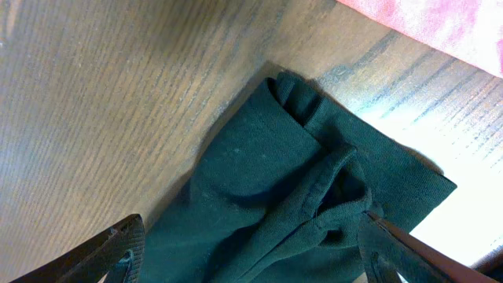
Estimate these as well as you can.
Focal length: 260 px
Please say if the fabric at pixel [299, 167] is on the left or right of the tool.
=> Right
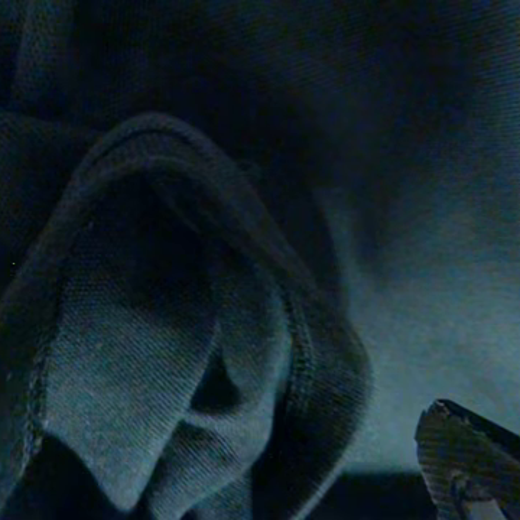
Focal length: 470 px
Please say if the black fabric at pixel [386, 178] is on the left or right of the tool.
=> Right
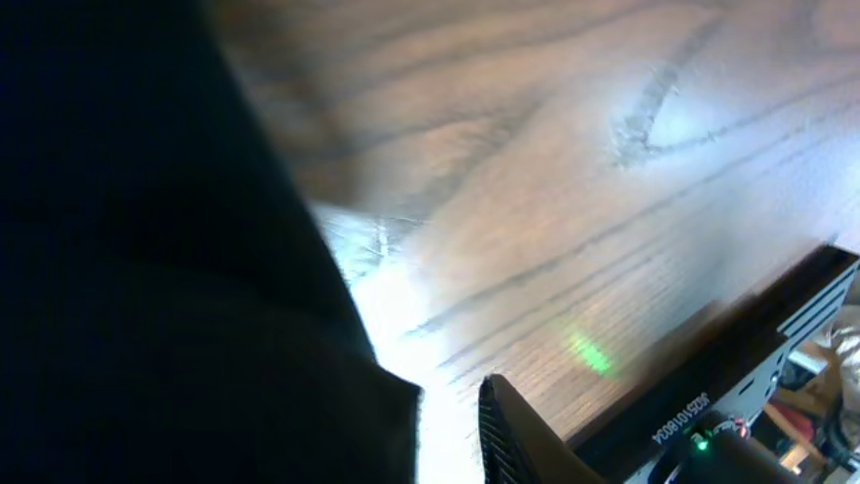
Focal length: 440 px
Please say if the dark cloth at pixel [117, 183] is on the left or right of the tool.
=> Left
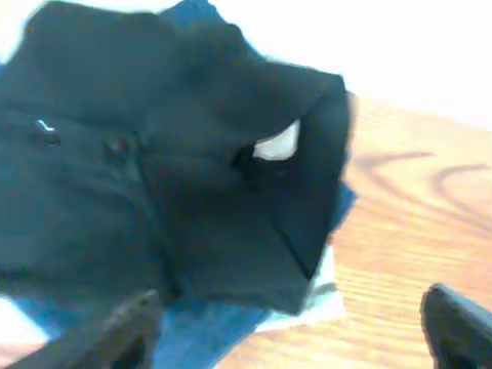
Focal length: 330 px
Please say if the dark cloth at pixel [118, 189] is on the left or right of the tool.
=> Left
